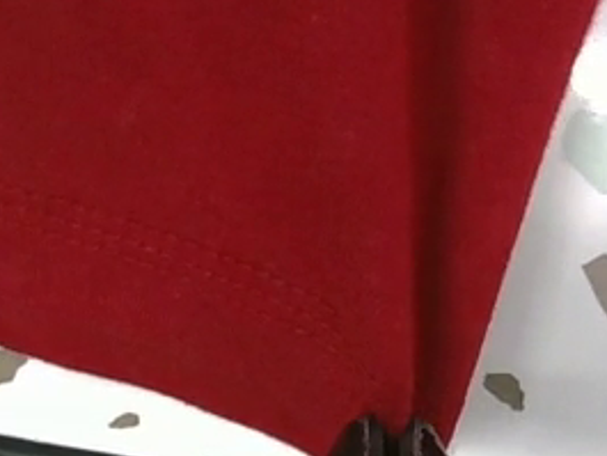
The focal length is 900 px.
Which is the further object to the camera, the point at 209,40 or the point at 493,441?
the point at 493,441

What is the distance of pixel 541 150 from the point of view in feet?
0.438

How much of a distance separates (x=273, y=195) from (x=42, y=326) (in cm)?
5.0

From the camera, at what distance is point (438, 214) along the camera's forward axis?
139 millimetres

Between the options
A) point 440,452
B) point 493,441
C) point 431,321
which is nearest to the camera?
point 440,452

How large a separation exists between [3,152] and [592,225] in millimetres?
97

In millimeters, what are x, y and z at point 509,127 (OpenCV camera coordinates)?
(30, -15, 133)

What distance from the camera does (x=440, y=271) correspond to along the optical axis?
0.142 meters

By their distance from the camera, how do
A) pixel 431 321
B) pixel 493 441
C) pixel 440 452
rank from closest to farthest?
1. pixel 440 452
2. pixel 431 321
3. pixel 493 441

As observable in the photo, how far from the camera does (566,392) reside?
0.165m

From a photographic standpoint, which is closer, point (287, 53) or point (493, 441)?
point (287, 53)

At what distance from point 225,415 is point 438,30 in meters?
0.080

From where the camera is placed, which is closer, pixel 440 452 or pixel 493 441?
pixel 440 452

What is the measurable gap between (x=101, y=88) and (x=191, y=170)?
18 millimetres

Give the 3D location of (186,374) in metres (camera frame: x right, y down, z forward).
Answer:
(-0.021, 0.026, 0.162)

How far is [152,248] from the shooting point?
0.152 metres

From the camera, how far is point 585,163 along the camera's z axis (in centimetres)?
14.7

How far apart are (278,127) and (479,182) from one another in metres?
0.032

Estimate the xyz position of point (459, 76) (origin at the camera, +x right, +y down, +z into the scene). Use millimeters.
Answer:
(23, -22, 132)

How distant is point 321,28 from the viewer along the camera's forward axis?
0.133 meters

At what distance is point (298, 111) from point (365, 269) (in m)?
0.026

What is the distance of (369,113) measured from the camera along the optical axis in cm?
13.6

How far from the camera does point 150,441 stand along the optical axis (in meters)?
0.182
